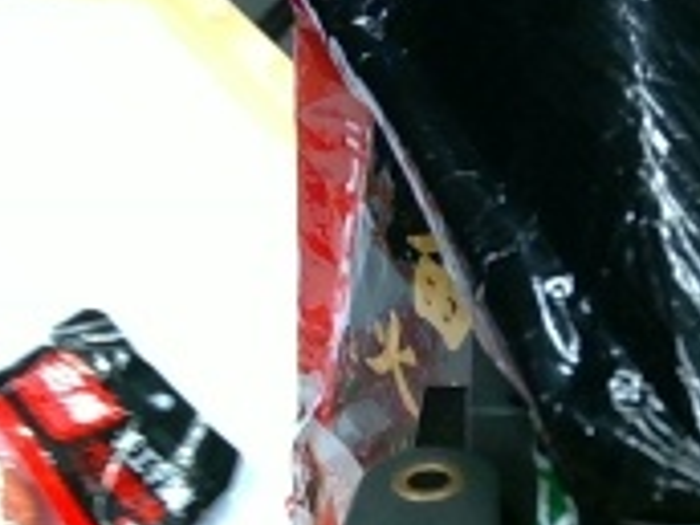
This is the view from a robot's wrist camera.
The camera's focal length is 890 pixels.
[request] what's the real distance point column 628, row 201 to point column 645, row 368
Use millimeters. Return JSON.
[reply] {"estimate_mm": 14}
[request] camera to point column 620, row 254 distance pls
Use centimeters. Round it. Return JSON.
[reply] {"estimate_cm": 7}
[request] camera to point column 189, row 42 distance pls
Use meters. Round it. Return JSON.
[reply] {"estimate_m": 0.63}
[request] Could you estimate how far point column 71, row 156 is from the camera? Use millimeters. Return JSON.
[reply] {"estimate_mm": 524}
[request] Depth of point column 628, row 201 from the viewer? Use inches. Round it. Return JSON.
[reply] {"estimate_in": 3}
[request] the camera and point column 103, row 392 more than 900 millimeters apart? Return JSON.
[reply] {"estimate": false}
